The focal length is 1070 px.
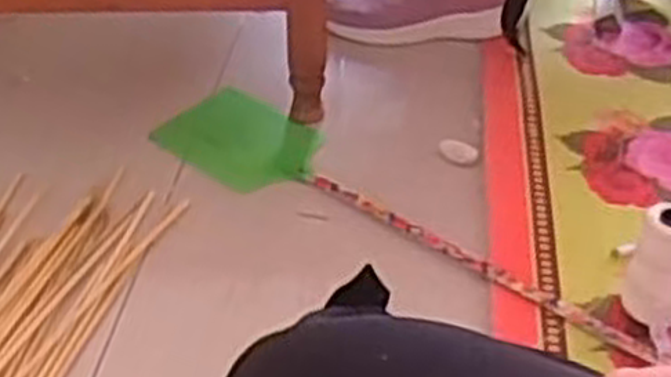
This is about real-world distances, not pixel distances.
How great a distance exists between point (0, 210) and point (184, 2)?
29.6 cm

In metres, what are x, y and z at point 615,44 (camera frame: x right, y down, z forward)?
(0.352, -0.182, 1.358)

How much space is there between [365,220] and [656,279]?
302 mm

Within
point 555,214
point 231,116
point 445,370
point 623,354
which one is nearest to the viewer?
point 445,370

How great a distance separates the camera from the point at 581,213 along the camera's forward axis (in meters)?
1.109

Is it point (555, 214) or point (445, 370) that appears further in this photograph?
point (555, 214)

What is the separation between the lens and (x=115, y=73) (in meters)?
1.346

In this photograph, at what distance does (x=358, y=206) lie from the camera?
3.713 ft

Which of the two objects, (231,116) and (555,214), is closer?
(555,214)

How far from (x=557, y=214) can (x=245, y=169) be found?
1.112 ft

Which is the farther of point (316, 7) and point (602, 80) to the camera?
point (602, 80)

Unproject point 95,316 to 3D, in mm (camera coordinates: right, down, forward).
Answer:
(-227, 121, 1021)

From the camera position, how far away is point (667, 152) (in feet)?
3.878

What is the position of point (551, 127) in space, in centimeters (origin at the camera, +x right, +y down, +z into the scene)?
(23.9, -6.8, 119.9)

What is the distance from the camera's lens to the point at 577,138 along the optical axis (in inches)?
46.98

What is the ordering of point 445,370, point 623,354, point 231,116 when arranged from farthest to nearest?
point 231,116 > point 623,354 > point 445,370

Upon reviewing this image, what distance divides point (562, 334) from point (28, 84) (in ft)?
2.367

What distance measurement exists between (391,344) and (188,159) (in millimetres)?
844

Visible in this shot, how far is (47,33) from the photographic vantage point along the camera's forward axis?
1316 mm

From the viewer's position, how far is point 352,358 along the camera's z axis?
0.375 m

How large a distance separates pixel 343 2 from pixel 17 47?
0.414m

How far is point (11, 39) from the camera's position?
1313 mm

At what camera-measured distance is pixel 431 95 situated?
1423 mm
